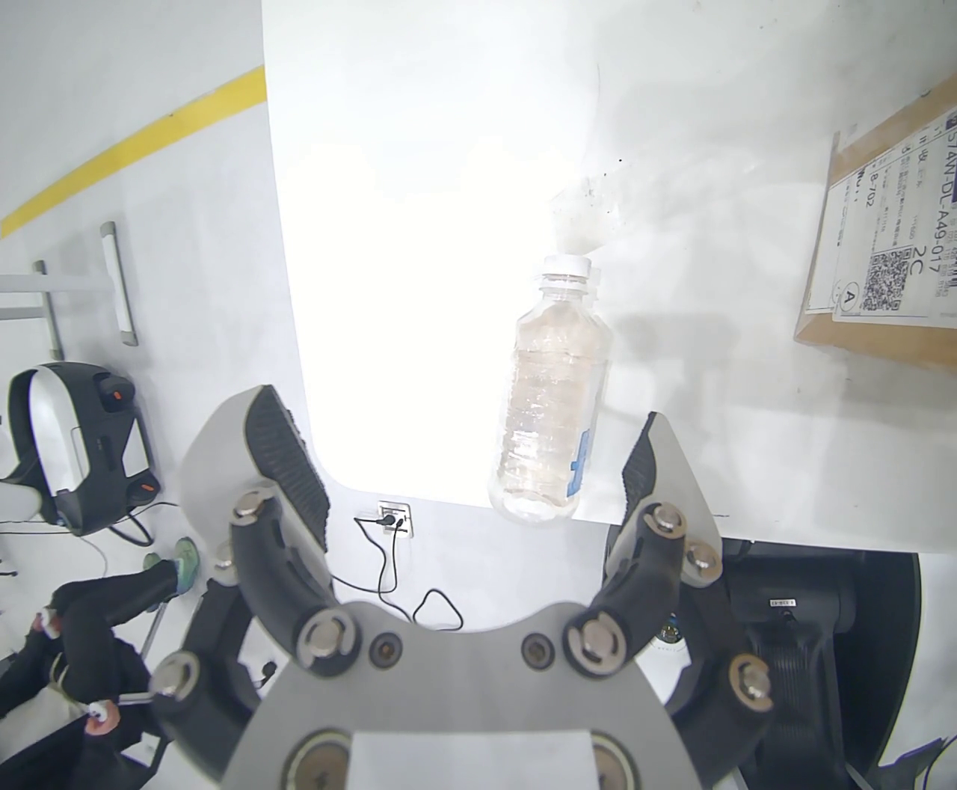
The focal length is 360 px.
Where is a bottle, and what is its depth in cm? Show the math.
Position in the image: (563, 344)
Endpoints: (532, 523), (577, 255)
Span in pixels = √((577 - 532)² + (523 - 255)²) = 272 px
Real span ≈ 18.5 cm
Distance = focal length × real span / span in pixels = 360 × 18.5 / 272 = 24.5 cm
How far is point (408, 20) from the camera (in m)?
0.247
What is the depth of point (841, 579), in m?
0.569
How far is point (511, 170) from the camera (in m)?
0.251
